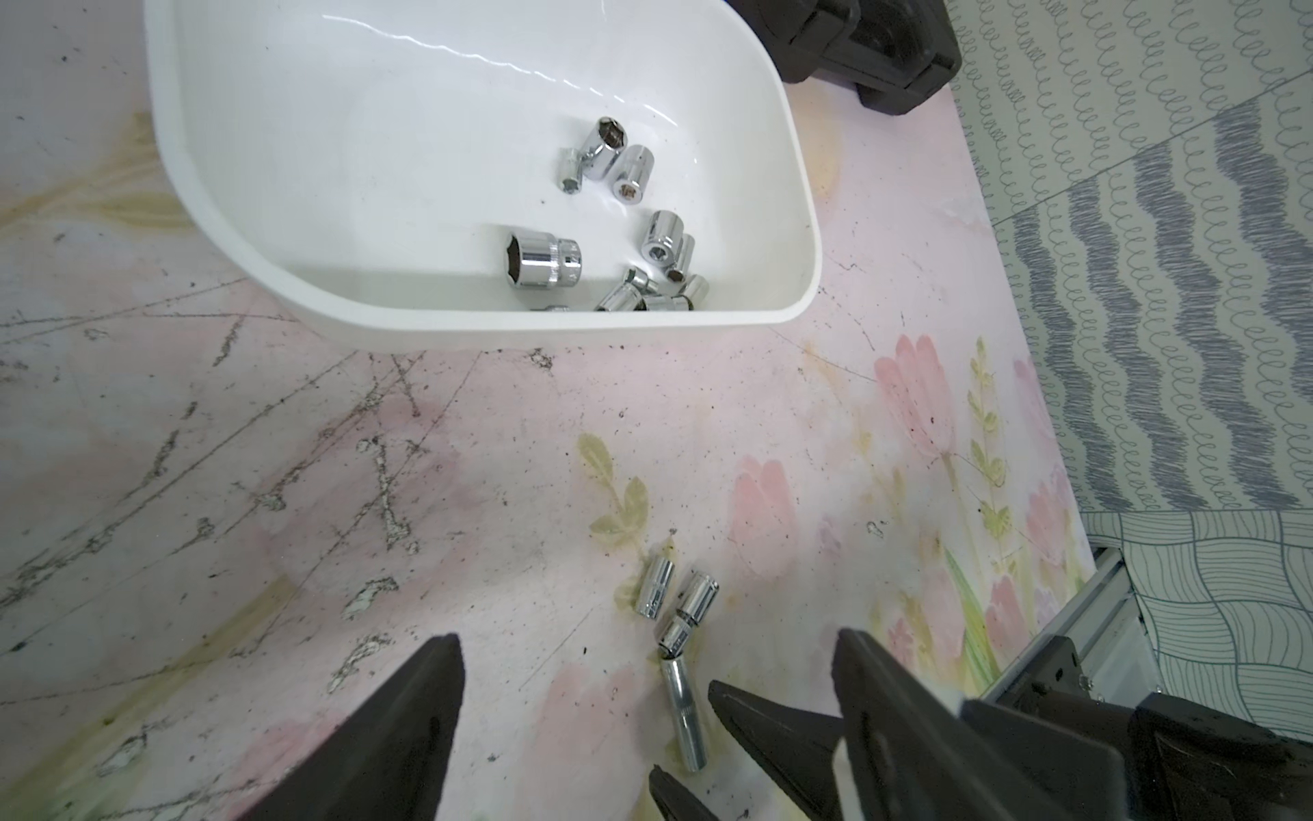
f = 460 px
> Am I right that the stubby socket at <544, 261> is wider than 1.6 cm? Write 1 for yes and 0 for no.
1
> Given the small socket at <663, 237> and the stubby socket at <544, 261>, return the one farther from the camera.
small socket
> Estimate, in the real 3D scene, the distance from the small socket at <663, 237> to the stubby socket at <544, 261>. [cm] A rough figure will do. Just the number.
7
